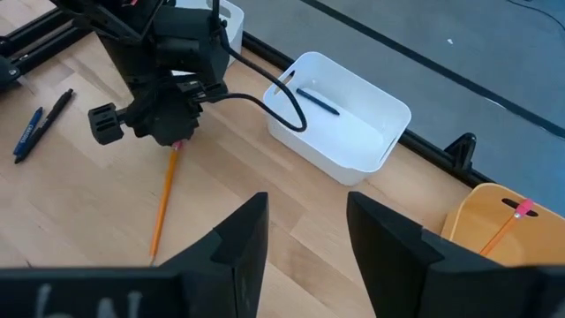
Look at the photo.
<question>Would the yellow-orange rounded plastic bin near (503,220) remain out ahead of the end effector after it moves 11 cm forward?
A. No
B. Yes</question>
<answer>B. Yes</answer>
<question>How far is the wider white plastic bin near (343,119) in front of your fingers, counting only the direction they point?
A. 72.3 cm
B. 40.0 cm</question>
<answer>B. 40.0 cm</answer>
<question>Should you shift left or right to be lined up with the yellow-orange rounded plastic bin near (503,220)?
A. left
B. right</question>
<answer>B. right</answer>
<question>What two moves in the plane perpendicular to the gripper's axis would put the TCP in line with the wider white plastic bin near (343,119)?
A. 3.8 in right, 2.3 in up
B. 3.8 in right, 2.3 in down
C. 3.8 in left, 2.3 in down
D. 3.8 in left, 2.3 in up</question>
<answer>B. 3.8 in right, 2.3 in down</answer>
